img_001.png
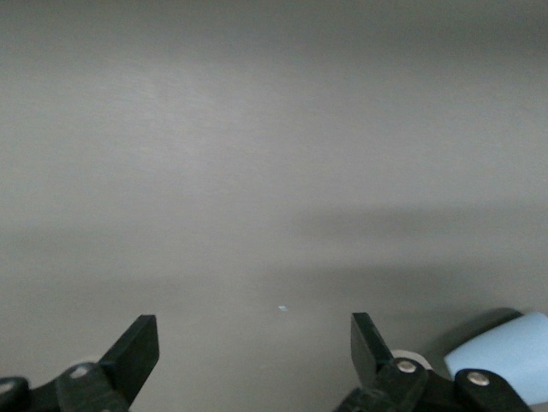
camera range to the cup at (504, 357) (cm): 32.5
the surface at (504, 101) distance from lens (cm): 33.9
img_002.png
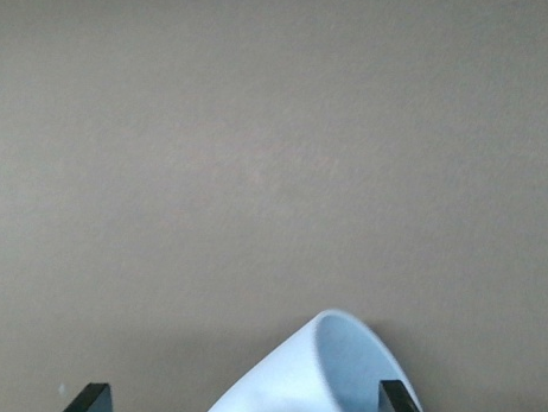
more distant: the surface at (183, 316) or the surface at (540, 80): surface at (183, 316)
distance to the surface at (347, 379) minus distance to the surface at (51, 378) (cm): -12.7
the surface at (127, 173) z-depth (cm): 32.1
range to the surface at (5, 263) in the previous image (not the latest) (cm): 38.8
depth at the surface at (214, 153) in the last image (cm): 29.3
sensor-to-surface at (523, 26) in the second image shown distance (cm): 22.7
